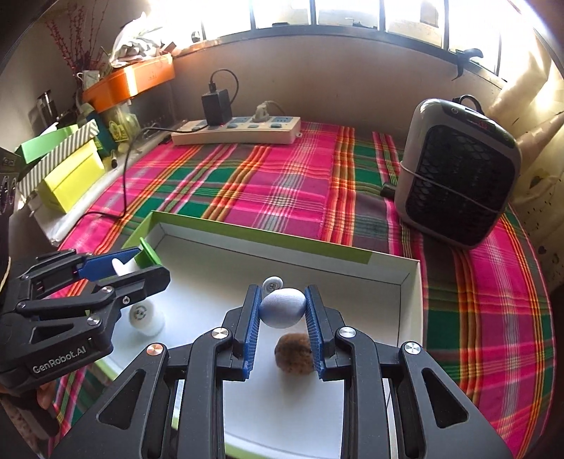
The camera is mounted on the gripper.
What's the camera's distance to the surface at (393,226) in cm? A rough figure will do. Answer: 20 centimetres
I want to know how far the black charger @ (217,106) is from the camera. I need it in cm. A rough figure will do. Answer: 32 centimetres
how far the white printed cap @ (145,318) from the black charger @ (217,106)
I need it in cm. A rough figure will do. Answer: 35 centimetres
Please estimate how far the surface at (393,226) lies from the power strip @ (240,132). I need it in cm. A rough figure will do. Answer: 28 centimetres
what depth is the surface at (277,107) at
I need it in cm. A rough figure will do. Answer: 39 centimetres
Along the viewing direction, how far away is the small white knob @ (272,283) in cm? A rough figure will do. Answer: 13 centimetres
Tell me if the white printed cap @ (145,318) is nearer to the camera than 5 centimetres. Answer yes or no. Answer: No
